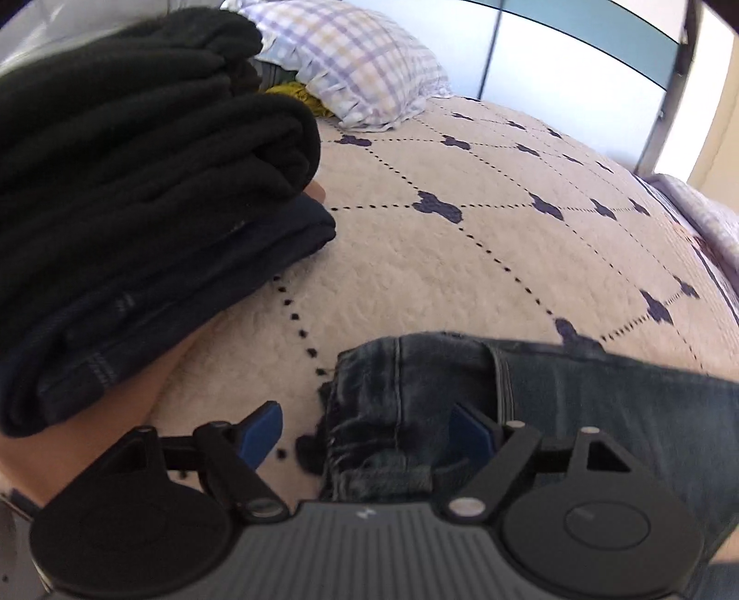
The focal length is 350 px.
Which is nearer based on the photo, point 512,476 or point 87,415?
point 512,476

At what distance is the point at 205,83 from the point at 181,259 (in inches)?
3.29

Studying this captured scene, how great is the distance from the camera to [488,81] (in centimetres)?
120.6

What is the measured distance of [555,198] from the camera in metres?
0.481

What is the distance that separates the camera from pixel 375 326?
240mm

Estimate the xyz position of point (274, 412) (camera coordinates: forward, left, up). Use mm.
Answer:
(123, 34, -32)

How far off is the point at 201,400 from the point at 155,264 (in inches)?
3.50

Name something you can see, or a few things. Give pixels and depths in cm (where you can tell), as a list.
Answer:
- jeans (578,406)
- checked pillow (360,65): 48.3 cm
- cream quilt (462,259): 31.1 cm

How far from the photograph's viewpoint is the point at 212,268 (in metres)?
0.159

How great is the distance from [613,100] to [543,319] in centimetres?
161.2

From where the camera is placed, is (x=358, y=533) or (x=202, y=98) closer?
(x=358, y=533)

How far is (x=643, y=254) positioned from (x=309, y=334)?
0.561 m

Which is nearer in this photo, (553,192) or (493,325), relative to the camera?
(493,325)

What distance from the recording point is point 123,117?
8.4cm

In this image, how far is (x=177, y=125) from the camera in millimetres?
108

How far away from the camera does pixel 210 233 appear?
5.60 inches

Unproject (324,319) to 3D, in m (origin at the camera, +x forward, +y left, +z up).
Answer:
(0.235, 0.029, 0.004)

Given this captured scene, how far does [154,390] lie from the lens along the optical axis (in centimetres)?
15.0
